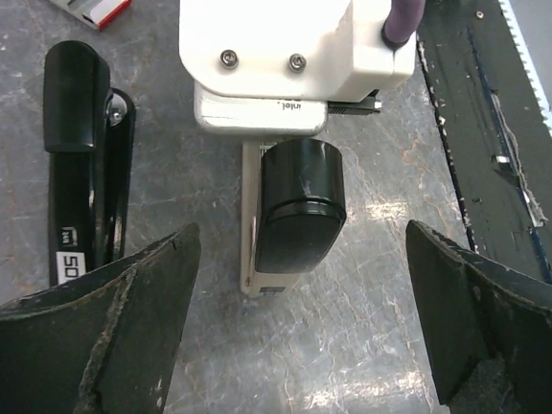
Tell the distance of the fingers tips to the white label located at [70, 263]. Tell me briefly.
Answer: approx 138 millimeters
